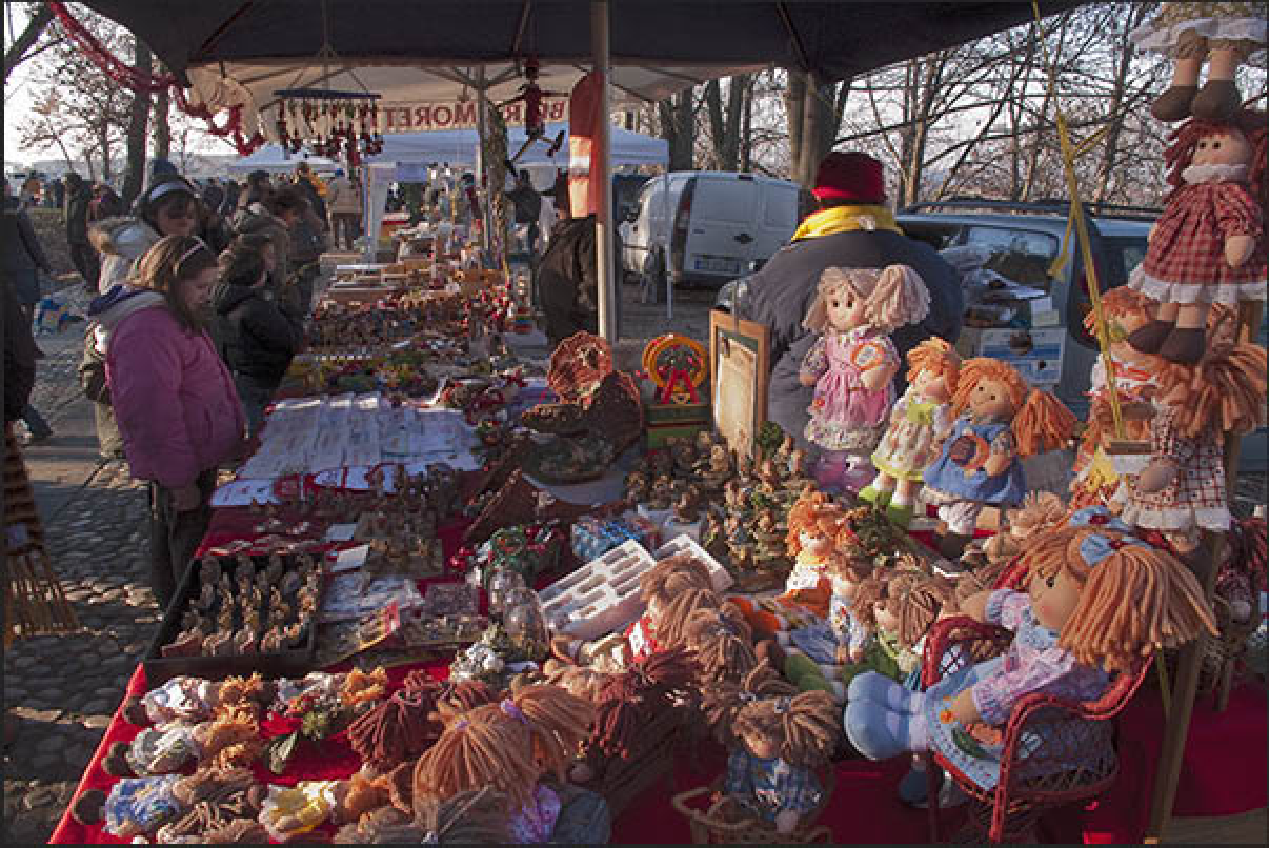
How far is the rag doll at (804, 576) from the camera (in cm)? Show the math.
Opposite edges: (841, 505), (757, 635)
Physical size ~ 37.5 cm
Apparent size = sqrt((841 - 757)**2 + (635 - 505)**2) = 155 px
Focal length ~ 870 px
Distance = focal length * physical size / apparent size = 870 * 37.5 / 155 = 210.5 cm
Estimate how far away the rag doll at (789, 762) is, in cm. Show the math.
Opposite edges: (782, 694), (782, 834)
Physical size ~ 22.9 cm
Apparent size = 834 - 694 = 140 px
Distance = focal length * physical size / apparent size = 870 * 22.9 / 140 = 142.3 cm
